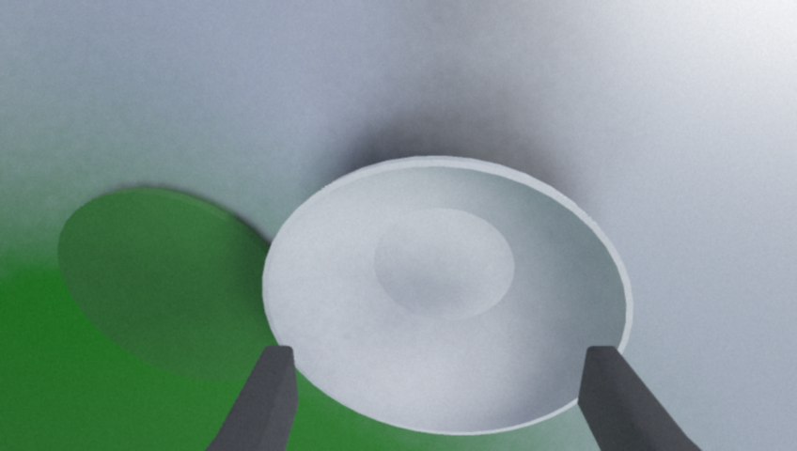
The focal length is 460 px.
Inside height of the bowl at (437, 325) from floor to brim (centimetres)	2.9 cm
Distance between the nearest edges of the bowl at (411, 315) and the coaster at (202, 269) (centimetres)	1.8 cm
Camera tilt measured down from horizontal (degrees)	56 degrees
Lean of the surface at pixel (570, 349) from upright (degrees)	41 degrees
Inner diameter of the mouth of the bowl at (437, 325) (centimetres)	10.8 cm
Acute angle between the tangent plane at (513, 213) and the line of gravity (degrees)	56 degrees
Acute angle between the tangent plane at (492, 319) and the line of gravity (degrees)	60 degrees
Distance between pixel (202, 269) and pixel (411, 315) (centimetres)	8.4 cm
